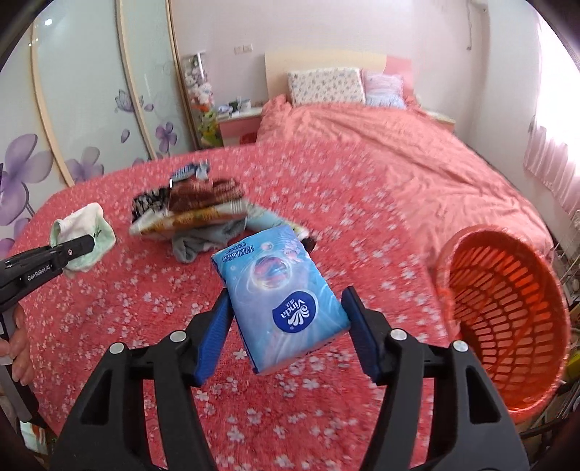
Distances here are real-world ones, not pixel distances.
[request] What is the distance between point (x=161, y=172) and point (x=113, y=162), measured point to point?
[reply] 105.7 cm
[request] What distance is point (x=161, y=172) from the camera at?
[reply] 39.2 cm
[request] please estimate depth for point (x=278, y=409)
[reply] 11.7 cm
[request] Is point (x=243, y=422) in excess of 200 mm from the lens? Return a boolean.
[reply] false
